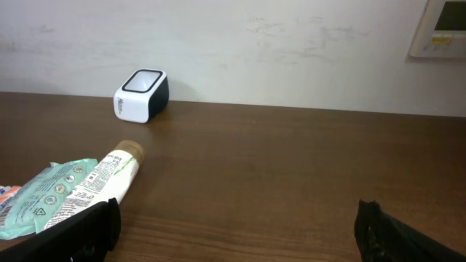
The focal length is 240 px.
Input: Is the tube at (x=105, y=184) to your left, gripper-wise?
Output: yes
Input: How far forward until the jaws are level with the tube at (x=105, y=184) in inches? Answer in a sentence.
Output: The axial distance from the jaws to the tube at (x=105, y=184) is 6.8 inches.
